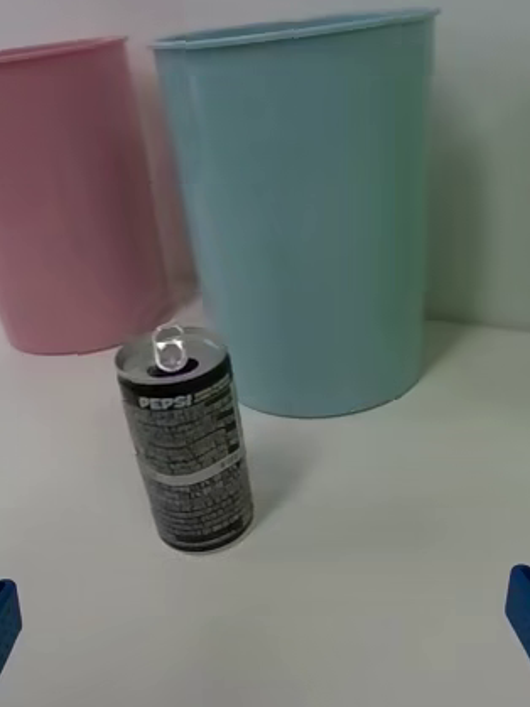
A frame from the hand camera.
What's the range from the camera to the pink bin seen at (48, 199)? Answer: 19.3 inches.
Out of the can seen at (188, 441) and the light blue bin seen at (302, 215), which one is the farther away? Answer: The light blue bin.
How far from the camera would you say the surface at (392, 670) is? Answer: 10.2 inches.
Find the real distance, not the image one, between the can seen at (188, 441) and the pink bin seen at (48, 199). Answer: 10.8 inches.
